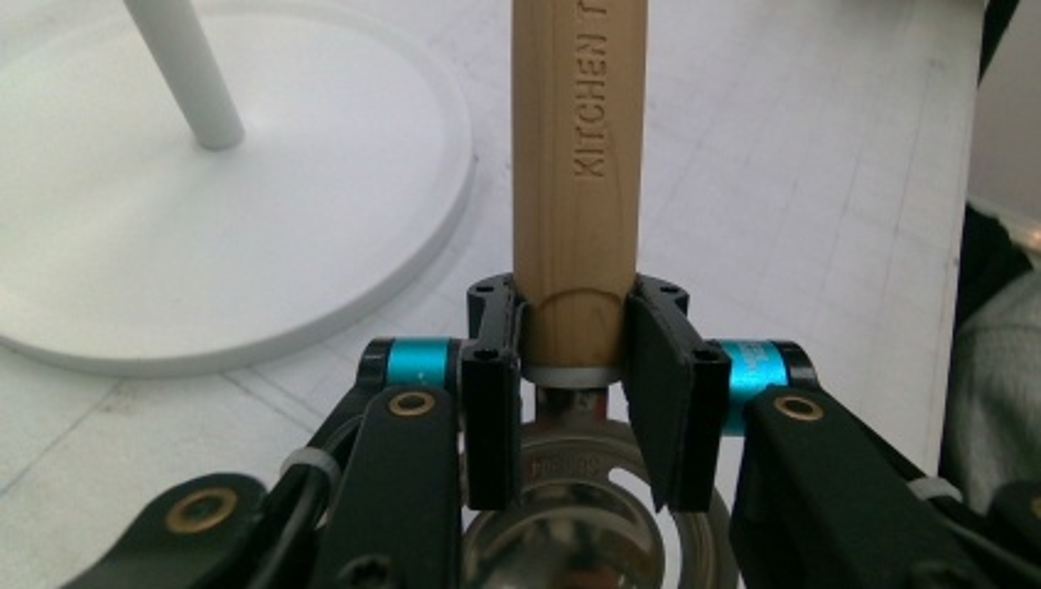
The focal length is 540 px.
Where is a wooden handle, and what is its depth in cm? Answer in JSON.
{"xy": [580, 38], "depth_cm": 8.8}
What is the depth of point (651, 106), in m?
0.272
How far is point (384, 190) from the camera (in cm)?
21.3
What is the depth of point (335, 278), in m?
0.189
